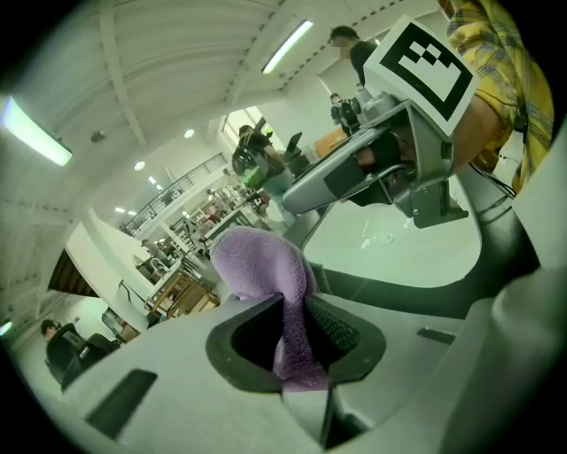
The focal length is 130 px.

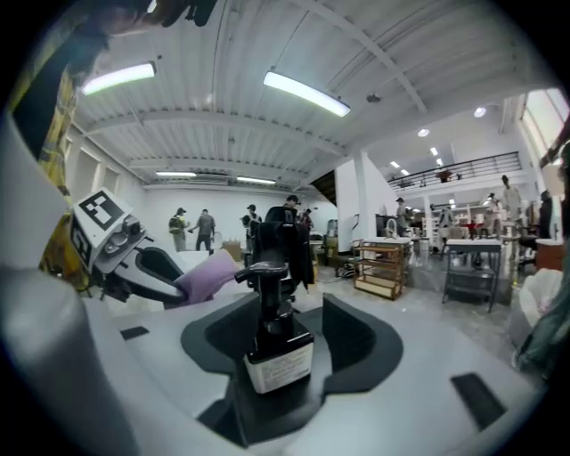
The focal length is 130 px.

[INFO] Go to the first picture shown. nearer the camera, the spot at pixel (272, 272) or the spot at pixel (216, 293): The spot at pixel (272, 272)
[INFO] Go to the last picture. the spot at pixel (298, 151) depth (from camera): 3111 millimetres
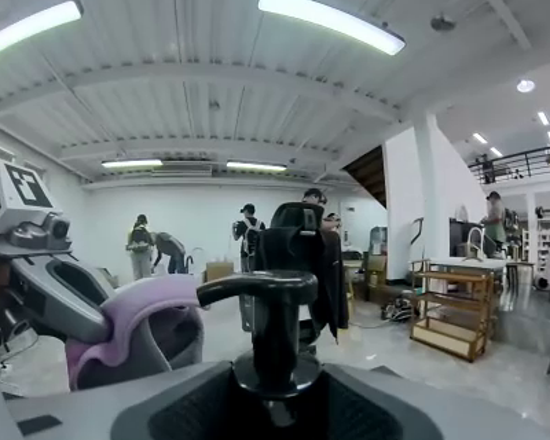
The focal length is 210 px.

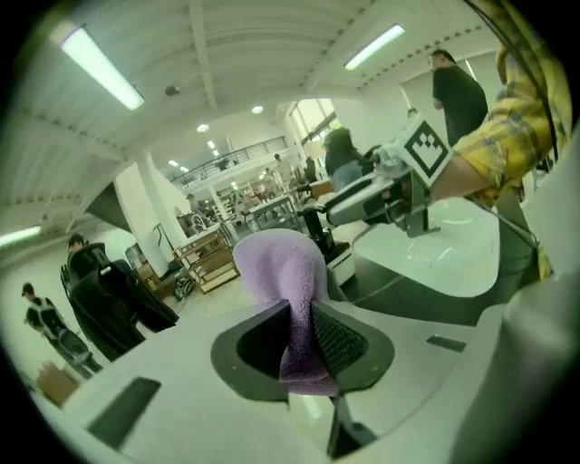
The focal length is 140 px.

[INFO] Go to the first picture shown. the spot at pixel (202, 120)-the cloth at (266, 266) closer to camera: The cloth at (266, 266)
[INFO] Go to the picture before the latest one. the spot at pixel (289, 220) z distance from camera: 1111 millimetres
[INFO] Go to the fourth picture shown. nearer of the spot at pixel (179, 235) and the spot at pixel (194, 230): The spot at pixel (179, 235)
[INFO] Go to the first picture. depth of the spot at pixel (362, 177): 93 millimetres
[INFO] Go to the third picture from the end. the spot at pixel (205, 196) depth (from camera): 4337 millimetres
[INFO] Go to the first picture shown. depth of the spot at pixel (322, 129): 3341 millimetres
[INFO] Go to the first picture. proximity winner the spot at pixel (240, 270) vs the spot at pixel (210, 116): The spot at pixel (240, 270)
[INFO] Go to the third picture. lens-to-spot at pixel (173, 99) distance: 2606 millimetres
